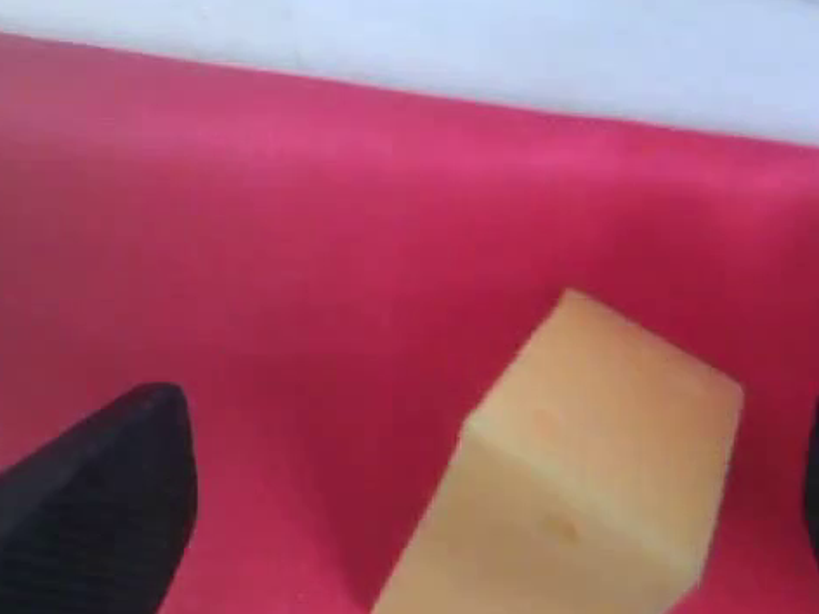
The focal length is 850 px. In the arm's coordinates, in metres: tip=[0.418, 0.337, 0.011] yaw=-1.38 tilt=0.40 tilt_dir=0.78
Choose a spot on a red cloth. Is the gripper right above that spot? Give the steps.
Red cloth: pixel (316, 252)
Where the gripper would land: (510, 449)
Gap right in the image ≈ -0.040 m
Gap up in the image ≈ 0.024 m
Image right, in the arm's axes = (cos(yaw), sin(yaw)) = (cos(-1.38), sin(-1.38)) = (0.190, -0.982)
Image up, in the arm's axes = (-sin(yaw), cos(yaw)) = (0.982, 0.190)
Move = gap right × image right + gap up × image up = -0.040 × (0.190, -0.982) + 0.024 × (0.982, 0.190) = (0.016, 0.044) m
New position = tip + move = (0.418, 0.337) + (0.016, 0.044) = (0.434, 0.381) m
Length of the move = √(0.016² + 0.044²) = 0.047 m
Lined up (within 0.02 m)? 0.047 ≥ 0.02, so no
